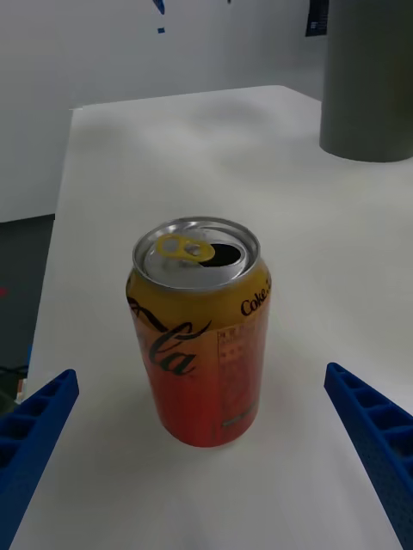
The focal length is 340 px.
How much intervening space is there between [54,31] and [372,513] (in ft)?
6.70

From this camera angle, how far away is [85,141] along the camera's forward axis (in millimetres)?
692

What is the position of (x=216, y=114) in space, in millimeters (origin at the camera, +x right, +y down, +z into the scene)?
(33, -401, 827)

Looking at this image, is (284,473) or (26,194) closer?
(284,473)

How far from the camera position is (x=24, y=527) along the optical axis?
0.17m

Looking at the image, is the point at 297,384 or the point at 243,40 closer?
the point at 297,384

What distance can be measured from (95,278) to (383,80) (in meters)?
0.47

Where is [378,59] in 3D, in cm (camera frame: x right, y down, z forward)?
(23.6, -29.5, 45.0)

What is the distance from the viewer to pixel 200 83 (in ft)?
6.02

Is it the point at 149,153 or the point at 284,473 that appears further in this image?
the point at 149,153

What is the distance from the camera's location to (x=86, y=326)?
284mm

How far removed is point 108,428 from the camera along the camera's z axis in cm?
21.3

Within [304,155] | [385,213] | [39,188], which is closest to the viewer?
[385,213]

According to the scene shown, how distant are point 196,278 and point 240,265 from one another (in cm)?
2.0

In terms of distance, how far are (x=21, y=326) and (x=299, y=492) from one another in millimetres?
1560

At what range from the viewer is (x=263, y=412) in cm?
21.6

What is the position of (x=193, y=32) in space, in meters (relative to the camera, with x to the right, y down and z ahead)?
(-0.050, -1.236, 1.678)

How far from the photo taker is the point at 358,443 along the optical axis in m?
0.11

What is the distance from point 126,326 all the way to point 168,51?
1.87 metres

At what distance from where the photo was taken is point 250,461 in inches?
7.59

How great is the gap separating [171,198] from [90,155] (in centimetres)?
25.5

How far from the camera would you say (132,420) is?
217 millimetres

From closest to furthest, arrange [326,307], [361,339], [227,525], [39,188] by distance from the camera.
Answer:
[227,525], [361,339], [326,307], [39,188]
